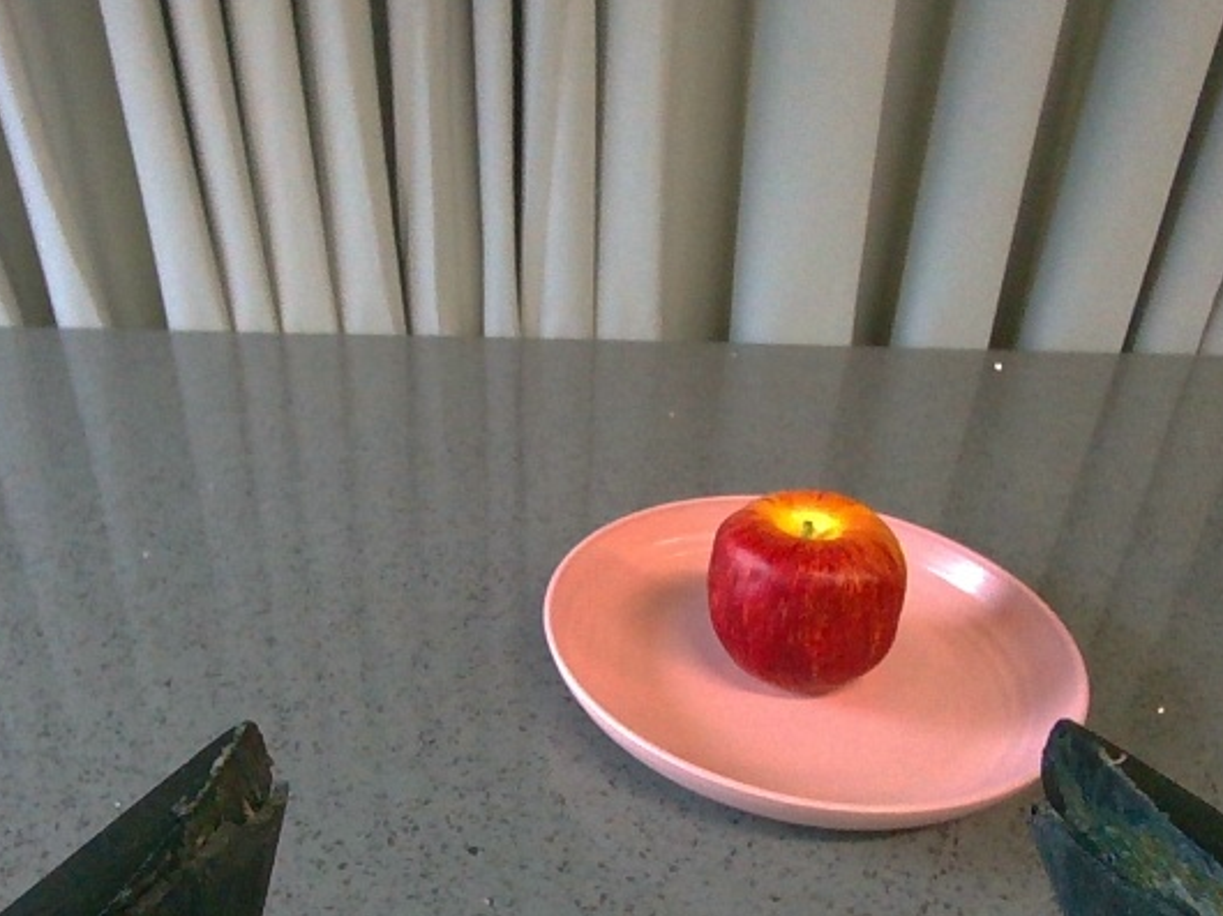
<question>teleop here, will the apple fit between the pads at 3 centimetres open?
A) No B) Yes</question>
<answer>A</answer>
<question>Could you estimate how far the apple is from the camera?
A) 31.0 centimetres B) 15.7 centimetres</question>
<answer>A</answer>
